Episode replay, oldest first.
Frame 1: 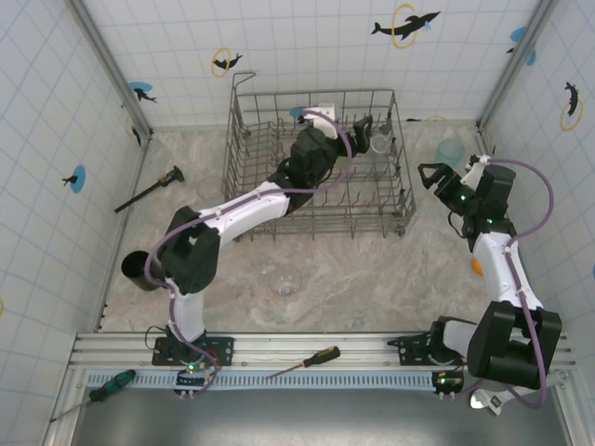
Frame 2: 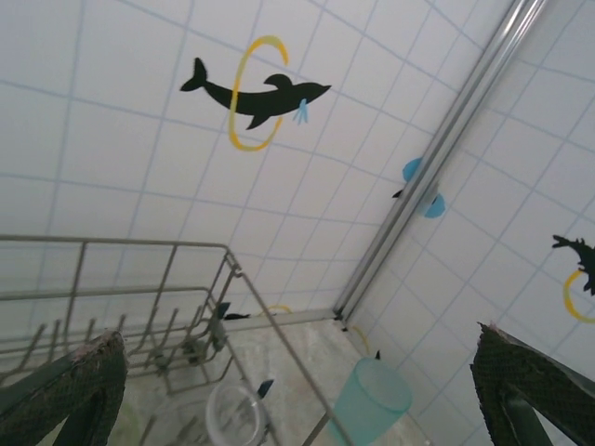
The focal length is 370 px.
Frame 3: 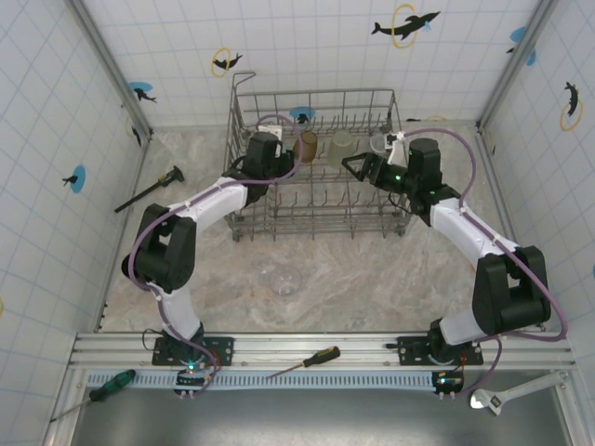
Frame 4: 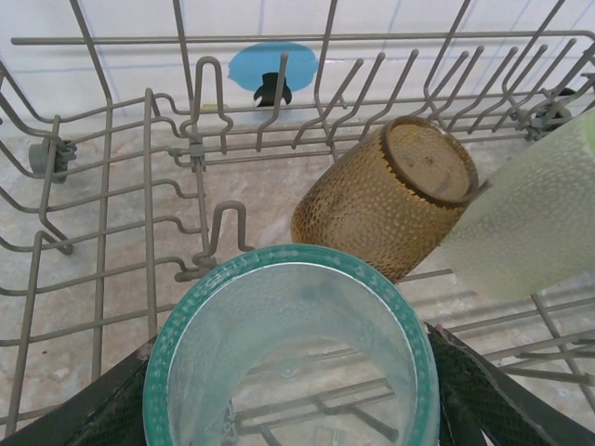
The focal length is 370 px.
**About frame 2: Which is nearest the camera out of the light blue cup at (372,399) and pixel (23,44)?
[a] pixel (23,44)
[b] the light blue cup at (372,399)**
[a]

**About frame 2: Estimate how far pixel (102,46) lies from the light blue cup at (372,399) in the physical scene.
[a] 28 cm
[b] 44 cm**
[b]

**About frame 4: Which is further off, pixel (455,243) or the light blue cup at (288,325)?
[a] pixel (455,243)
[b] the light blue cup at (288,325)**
[a]

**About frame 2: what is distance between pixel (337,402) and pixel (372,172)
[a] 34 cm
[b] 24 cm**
[a]

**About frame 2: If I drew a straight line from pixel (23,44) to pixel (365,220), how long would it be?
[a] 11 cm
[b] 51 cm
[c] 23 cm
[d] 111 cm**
[b]

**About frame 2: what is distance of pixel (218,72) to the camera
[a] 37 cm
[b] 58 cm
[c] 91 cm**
[a]

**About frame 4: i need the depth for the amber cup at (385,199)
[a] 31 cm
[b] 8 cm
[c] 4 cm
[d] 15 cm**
[d]

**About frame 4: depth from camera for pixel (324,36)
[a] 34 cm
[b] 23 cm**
[a]

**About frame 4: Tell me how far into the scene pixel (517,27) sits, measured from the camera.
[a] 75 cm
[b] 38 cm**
[b]

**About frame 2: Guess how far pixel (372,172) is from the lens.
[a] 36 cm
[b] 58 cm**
[b]

